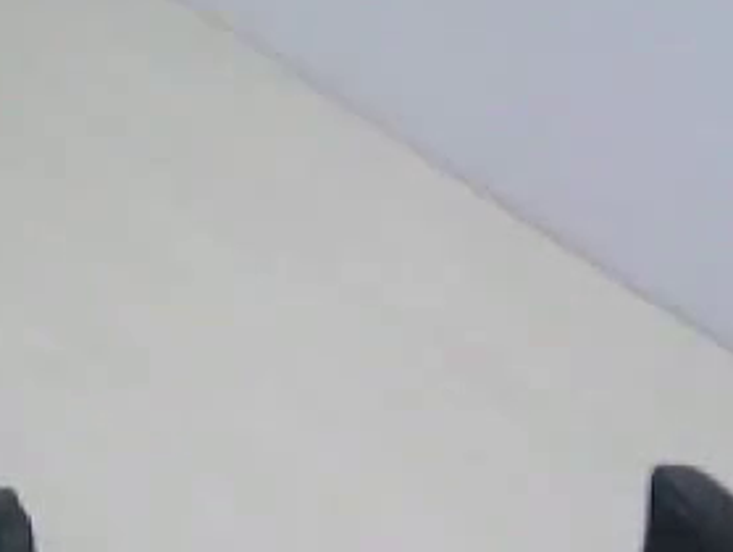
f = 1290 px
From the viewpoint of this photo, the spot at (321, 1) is 60.2 cm away.
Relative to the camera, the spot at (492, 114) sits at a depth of 57.1 cm.
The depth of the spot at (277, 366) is 50.6 cm.
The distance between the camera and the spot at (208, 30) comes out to 66.2 cm.
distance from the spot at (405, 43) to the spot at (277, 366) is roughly 16.8 cm
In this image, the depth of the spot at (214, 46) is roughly 65.3 cm.
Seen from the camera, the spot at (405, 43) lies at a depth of 58.2 cm.
